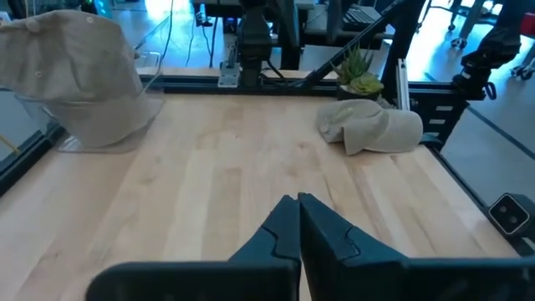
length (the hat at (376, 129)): 211 mm.
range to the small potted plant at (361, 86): 617 mm.
